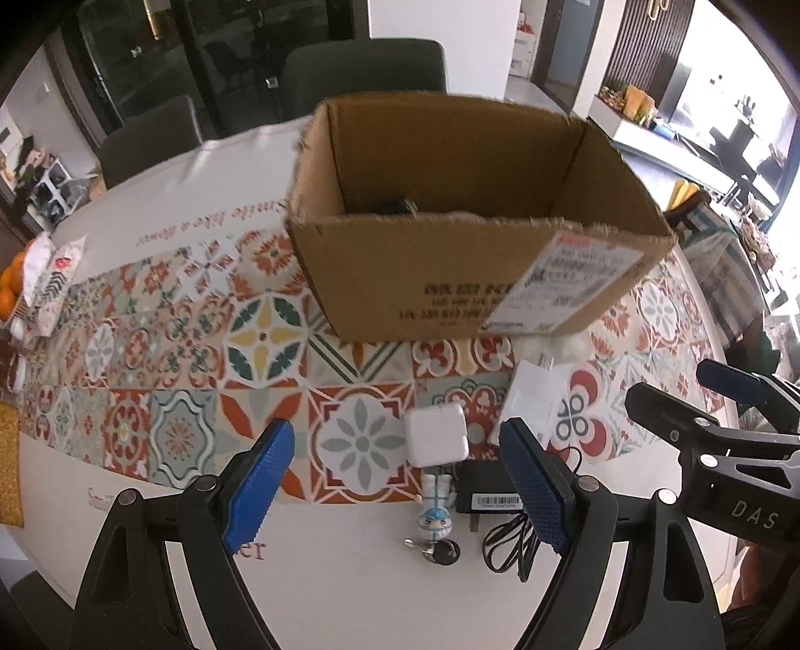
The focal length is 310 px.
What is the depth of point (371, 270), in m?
0.163
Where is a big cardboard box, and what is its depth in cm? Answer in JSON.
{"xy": [534, 226], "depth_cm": 12.8}
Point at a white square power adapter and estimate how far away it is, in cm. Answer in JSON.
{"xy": [434, 429], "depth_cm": 21.1}
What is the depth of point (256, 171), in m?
0.377
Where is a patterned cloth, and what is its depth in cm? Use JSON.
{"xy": [170, 359], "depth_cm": 26.3}
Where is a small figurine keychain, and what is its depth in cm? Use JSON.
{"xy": [434, 524], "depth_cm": 18.7}
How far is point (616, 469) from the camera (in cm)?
21.6
